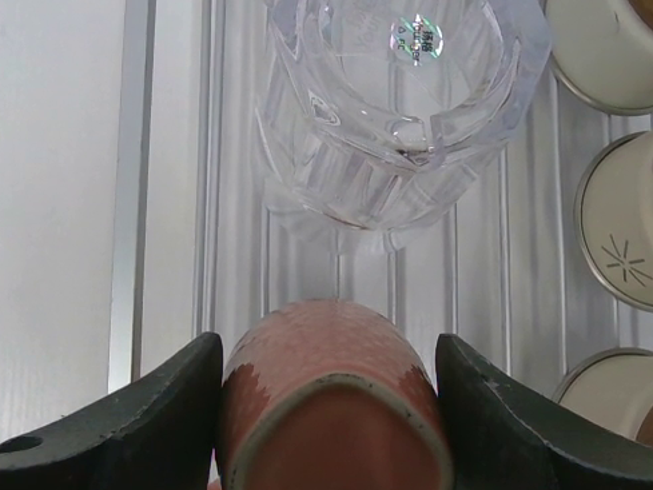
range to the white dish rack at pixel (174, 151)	25 cm
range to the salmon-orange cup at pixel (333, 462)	10 cm
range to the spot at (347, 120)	12 cm
